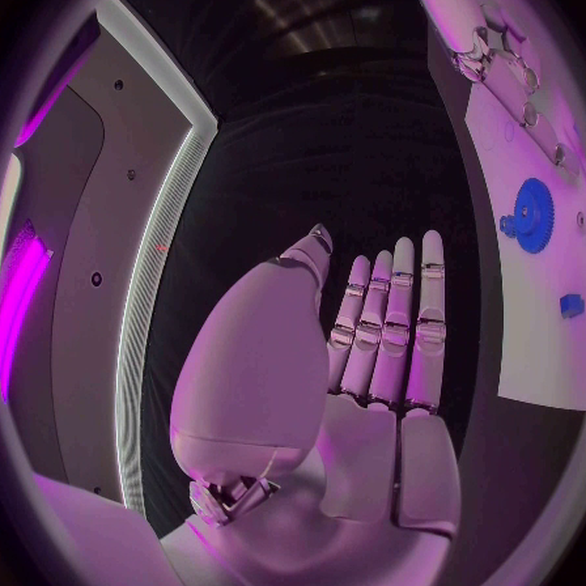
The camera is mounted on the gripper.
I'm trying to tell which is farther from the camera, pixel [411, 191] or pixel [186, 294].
pixel [186, 294]
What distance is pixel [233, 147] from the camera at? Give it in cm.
104.7 centimetres
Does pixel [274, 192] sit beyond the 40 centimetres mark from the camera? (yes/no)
yes
